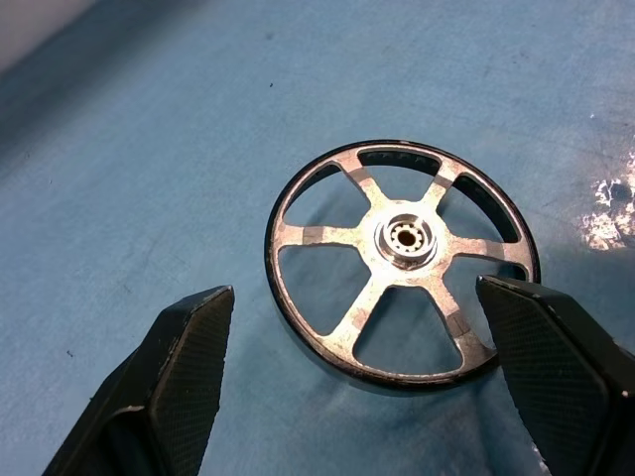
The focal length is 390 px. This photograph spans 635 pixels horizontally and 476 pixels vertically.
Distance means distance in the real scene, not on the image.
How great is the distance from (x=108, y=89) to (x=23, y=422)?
0.20m

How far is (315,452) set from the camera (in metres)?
0.12

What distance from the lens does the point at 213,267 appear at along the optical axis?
0.553ft

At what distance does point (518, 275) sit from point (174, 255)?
140 millimetres

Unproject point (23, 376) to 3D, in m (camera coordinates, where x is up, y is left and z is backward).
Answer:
(-0.057, 0.127, -0.164)

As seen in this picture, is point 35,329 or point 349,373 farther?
point 35,329

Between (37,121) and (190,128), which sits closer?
(190,128)

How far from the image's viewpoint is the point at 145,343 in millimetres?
72

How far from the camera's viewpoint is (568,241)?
0.14 meters

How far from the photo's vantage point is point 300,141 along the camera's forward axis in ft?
0.64

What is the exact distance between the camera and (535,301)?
80mm

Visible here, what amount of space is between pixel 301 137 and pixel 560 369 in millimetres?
156

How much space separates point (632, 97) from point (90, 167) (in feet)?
0.88

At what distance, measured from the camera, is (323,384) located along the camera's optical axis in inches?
5.28

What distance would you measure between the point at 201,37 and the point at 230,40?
0.03m

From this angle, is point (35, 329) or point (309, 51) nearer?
point (35, 329)

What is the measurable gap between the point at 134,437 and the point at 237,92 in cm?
20.3

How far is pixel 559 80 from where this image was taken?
0.571 feet

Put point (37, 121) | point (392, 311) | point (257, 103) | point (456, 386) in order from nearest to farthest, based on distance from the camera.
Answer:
point (456, 386) → point (392, 311) → point (257, 103) → point (37, 121)

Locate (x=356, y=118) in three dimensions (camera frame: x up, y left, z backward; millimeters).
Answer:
(62, -19, -195)

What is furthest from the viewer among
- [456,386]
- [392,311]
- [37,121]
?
[37,121]

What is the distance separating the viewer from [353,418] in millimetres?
127

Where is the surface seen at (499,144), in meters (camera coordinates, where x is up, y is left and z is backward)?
(0.042, -0.077, -0.165)
